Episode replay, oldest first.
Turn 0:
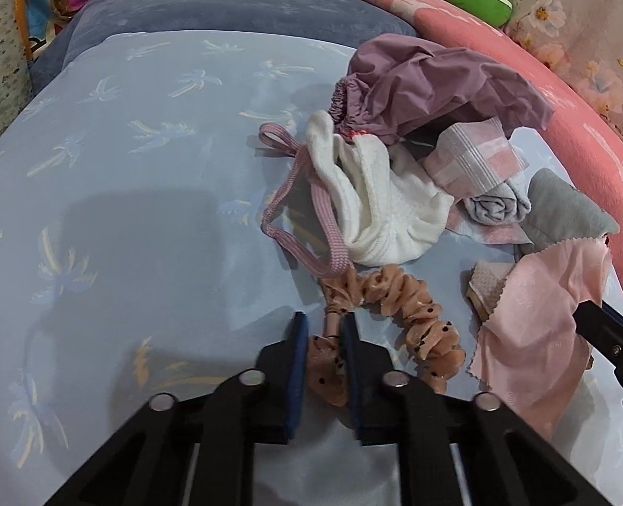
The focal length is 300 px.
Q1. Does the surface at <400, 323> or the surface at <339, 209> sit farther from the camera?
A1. The surface at <400, 323>.

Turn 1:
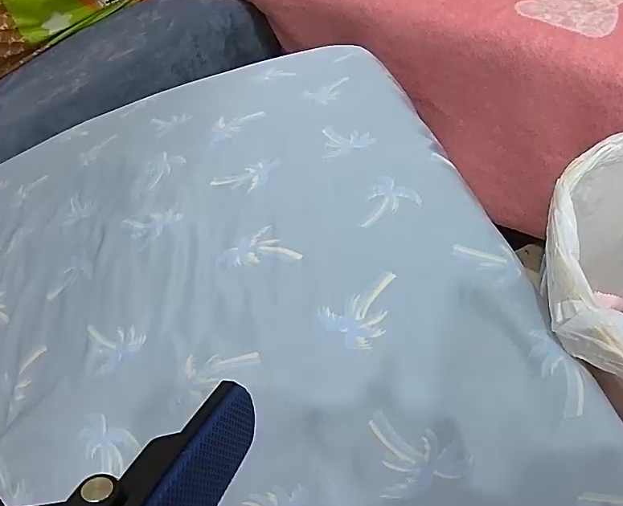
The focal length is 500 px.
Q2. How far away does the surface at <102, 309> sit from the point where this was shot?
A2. Roughly 329 mm.

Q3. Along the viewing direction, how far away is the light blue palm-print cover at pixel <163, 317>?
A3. Roughly 311 mm.

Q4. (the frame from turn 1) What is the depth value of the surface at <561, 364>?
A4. Roughly 219 mm.

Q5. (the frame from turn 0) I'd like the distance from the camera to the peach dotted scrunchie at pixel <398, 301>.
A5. Roughly 128 mm.

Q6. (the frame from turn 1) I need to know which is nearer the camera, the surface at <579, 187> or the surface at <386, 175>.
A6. The surface at <579, 187>.

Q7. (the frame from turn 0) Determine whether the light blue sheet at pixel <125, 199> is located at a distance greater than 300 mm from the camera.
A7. No.

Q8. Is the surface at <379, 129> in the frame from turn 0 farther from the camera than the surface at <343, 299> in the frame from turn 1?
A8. No.

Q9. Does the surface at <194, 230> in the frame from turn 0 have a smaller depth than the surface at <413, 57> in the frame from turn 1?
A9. Yes.

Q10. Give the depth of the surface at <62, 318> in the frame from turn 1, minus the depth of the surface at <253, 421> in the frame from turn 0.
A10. 267 mm.

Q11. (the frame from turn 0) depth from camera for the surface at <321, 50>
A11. Roughly 281 mm.

